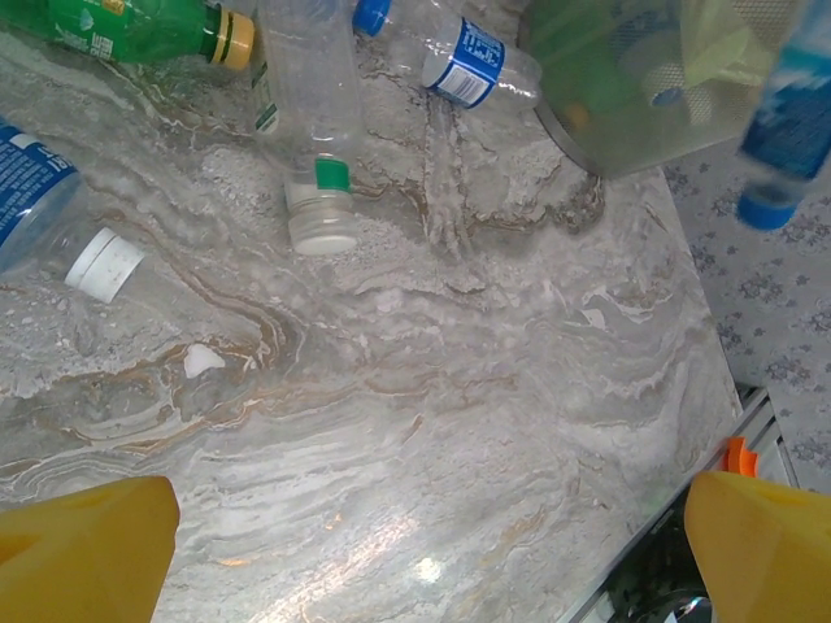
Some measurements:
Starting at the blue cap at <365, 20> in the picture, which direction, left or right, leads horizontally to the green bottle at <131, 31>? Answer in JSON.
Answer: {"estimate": "left"}
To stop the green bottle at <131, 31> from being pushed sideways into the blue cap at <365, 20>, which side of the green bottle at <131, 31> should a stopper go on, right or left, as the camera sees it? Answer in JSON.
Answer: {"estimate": "right"}
